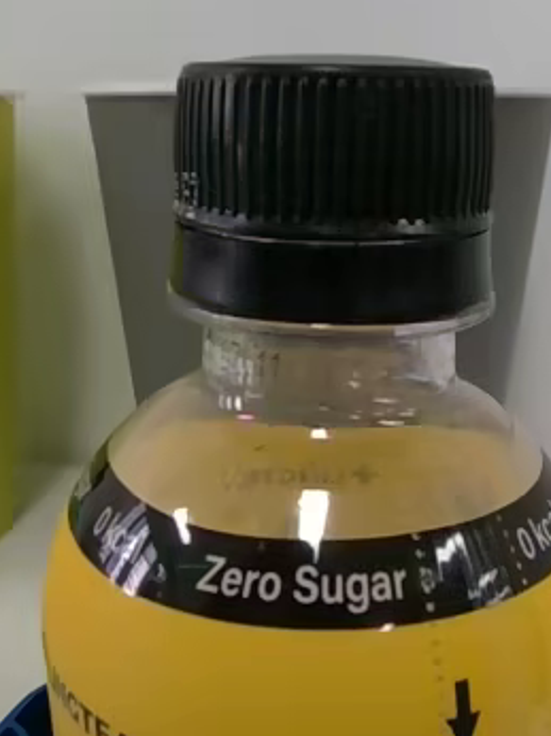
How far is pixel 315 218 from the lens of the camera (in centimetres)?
8.4

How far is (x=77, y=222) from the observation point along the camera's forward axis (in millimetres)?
496

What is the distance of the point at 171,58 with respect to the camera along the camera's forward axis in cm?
45.5

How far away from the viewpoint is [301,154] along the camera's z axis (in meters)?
0.083

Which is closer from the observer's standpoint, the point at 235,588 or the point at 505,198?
the point at 235,588

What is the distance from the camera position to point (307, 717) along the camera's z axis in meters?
0.080

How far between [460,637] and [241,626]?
0.072 feet

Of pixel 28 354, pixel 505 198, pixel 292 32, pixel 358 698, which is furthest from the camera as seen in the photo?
pixel 28 354

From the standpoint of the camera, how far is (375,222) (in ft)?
0.274

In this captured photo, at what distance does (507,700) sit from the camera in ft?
0.272

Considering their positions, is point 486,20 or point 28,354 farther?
point 28,354

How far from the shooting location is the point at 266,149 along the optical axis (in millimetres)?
84

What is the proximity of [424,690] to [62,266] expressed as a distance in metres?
0.459

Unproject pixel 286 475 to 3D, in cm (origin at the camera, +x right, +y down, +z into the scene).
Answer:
(0.1, 1.1, 8.7)

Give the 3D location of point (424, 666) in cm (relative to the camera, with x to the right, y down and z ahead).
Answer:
(1.5, 2.9, 8.1)

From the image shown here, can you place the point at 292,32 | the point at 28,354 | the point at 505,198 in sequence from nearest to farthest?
the point at 505,198, the point at 292,32, the point at 28,354

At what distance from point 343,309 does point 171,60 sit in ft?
1.336

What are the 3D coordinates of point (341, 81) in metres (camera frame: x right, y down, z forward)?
(0.006, -0.027, 0.081)

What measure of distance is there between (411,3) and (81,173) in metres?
0.203

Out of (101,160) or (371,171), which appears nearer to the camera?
(371,171)

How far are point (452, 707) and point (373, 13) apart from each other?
0.411 meters

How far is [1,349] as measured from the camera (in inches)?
16.97

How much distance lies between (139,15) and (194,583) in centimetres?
42.6
